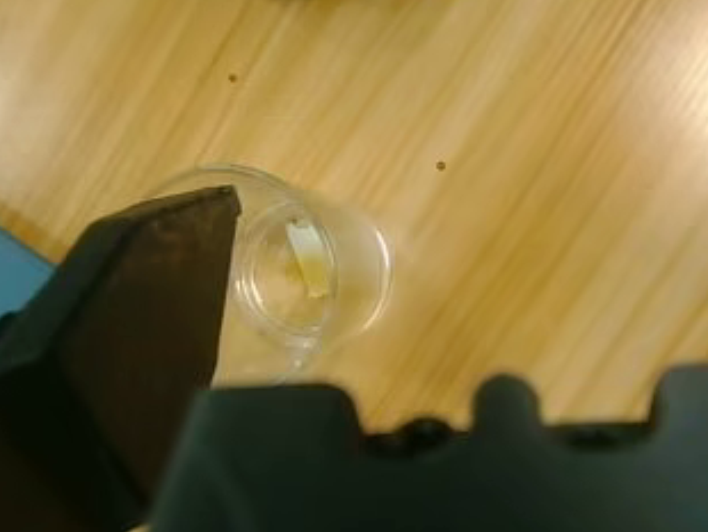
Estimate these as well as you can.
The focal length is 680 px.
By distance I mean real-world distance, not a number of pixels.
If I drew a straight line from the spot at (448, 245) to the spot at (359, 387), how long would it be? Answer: 7.0 centimetres
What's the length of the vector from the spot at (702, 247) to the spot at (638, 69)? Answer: 7.7 centimetres
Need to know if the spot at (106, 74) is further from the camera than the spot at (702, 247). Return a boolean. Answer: true
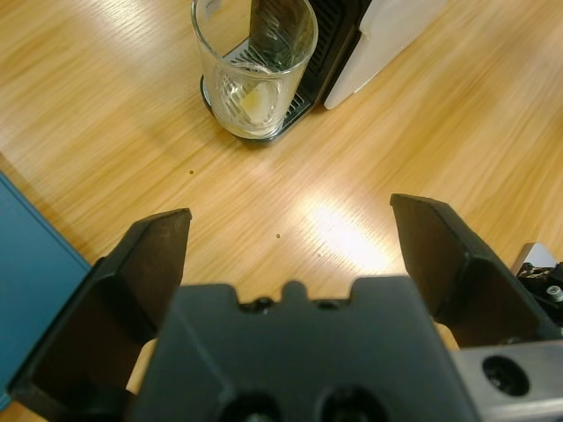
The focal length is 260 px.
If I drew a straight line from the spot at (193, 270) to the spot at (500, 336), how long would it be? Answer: 20.8 centimetres
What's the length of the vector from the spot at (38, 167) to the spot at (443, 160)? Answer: 39.1 centimetres
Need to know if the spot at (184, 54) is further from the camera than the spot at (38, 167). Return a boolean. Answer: true
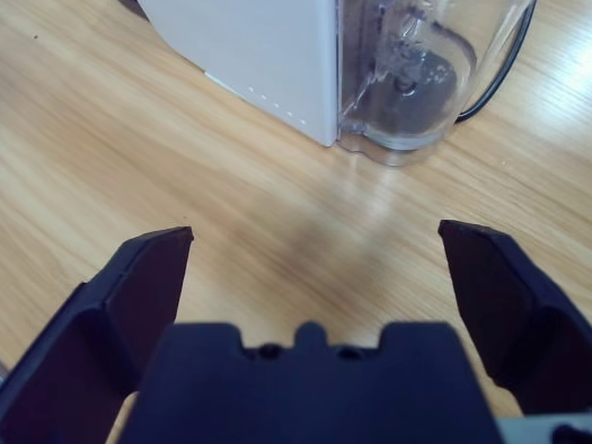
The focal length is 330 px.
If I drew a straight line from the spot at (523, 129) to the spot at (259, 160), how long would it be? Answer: 20.0 centimetres
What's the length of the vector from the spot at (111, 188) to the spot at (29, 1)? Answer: 23.4 centimetres
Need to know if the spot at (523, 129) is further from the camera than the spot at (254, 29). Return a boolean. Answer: true
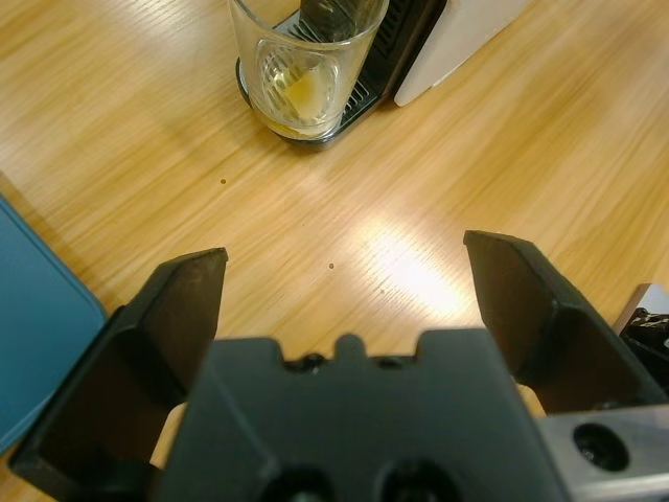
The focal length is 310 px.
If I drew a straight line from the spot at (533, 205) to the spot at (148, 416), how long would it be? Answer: 30.7 centimetres
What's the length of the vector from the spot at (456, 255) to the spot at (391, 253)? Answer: 5.6 centimetres
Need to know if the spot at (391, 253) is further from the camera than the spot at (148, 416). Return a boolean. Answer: true
